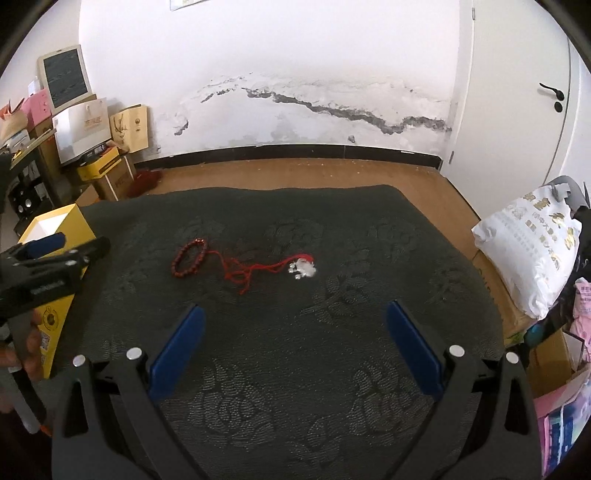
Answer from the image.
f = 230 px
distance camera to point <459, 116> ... 111.5 cm
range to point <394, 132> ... 139.8 cm
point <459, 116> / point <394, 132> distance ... 54.2 cm
